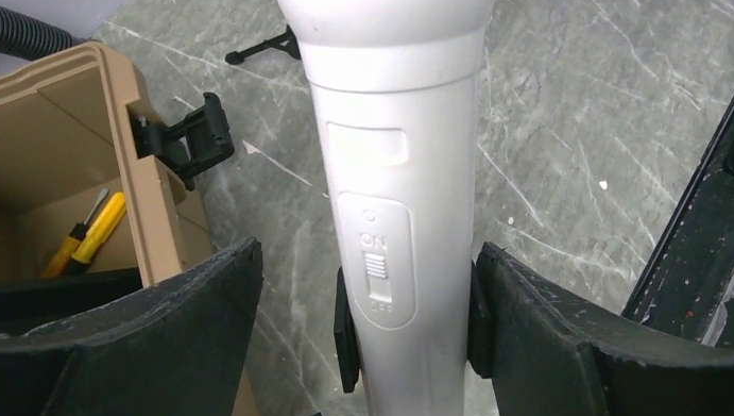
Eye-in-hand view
Question: the depth at the point at x=102, y=213?
[1] 270 millimeters
[2] 492 millimeters
Answer: [2] 492 millimeters

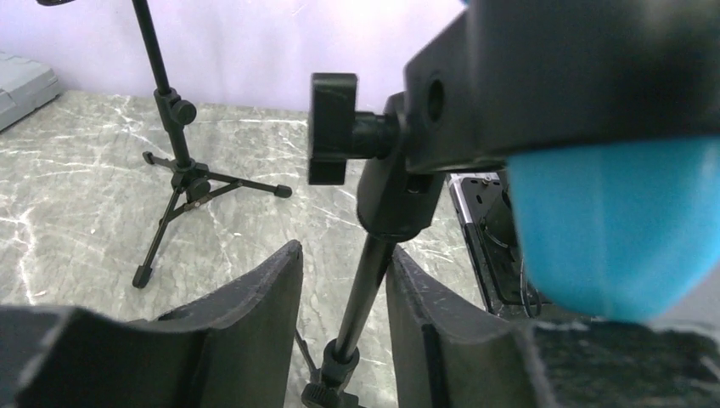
Question: the depth at the point at x=361, y=41?
[1] 569 millimeters
[2] 1436 millimeters
[3] 904 millimeters
Answer: [1] 569 millimeters

